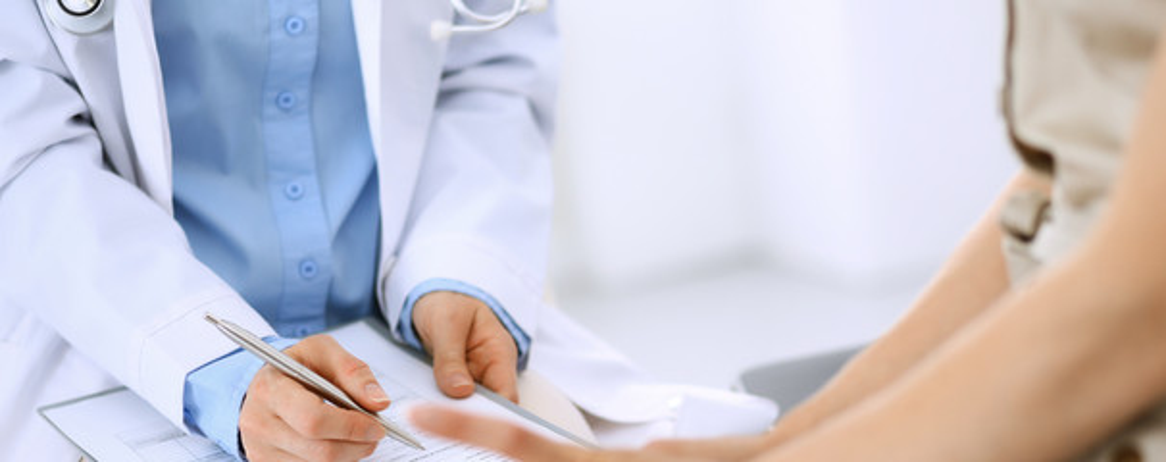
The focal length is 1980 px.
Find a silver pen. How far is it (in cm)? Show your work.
Pixel: (304, 376)
Edges: (206, 314), (424, 449)
Size in the image = sqrt((424 - 206)**2 + (449 - 314)**2) = 256 px
Real size ~ 12.5 cm
Distance from the camera = focal length * real size / size in the image = 1980 * 12.5 / 256 = 96.7 cm
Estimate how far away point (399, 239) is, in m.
1.22
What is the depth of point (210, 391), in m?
1.05
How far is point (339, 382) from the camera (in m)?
1.00
